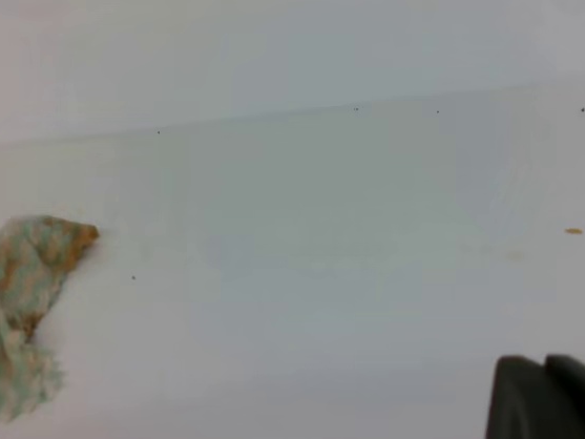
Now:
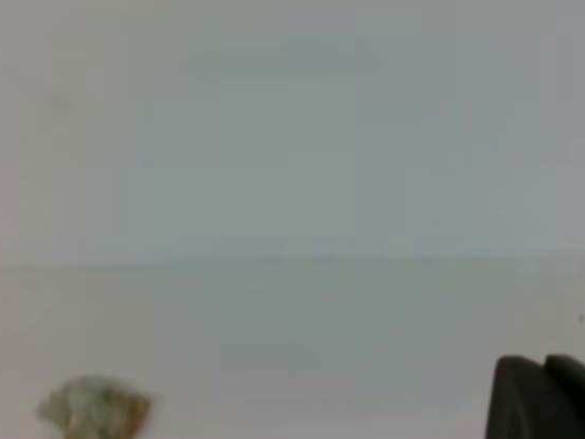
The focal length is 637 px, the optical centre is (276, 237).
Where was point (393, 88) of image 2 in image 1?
out of view
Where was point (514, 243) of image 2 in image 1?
[502, 66]
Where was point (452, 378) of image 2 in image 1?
[445, 174]
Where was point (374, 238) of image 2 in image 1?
[351, 68]
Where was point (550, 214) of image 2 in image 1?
[537, 26]
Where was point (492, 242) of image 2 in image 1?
[478, 65]
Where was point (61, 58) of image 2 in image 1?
out of view
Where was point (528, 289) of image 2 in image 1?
[522, 105]
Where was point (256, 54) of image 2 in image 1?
out of view
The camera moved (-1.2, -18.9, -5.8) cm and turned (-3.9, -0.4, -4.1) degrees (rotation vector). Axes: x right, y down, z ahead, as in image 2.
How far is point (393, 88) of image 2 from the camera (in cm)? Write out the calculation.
Same point in image 1: out of view, so can't triangulate
Depth ~ 51.7 cm
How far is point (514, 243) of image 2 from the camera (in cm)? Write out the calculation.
Same point in image 1: (502, 66)
Lens distortion: small
With the camera's turn undone = (502, 66) rotated by (3.9, 0.4, 4.1) degrees = (525, 35)
Parallax in y = 35 - 243 = -208 px
Pixels from centre = 35 - 237 = -202 px
Depth = (focal length * move down - pixels from centre * move ahead) / parallax = (637 * (-18.9) - (-202) * (-5.8)) / (-208) = (-12039.3 - 1171.6) / (-208) = -13210.9 / (-208) = 63.5 cm
